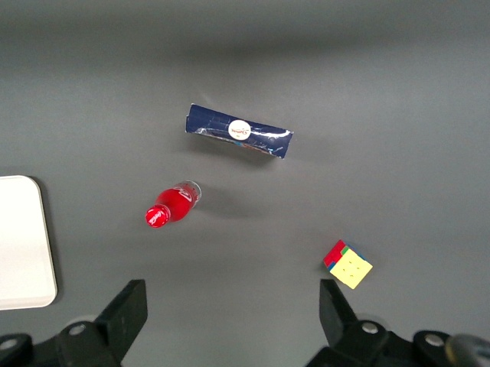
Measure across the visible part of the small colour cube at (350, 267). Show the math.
Real span ~ 7.2 cm
Edges: (331, 251), (362, 277)
Span in pixels = sqrt((362 - 331)**2 + (277 - 251)**2) = 40 px
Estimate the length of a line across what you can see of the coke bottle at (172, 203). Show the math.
Real span ~ 5.1 cm
Edges: (165, 190), (180, 218)
Span in pixels = sqrt((180 - 165)**2 + (218 - 190)**2) = 32 px
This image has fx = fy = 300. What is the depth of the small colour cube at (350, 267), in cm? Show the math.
Depth = focal length * real span / span in pixels = 300 * 7.2 / 40 = 54.0 cm
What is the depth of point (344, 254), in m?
0.53
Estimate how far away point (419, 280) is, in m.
0.59
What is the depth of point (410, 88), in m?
0.54
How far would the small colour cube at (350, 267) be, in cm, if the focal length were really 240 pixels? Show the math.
Depth = focal length * real span / span in pixels = 240 * 7.2 / 40 = 43.2 cm
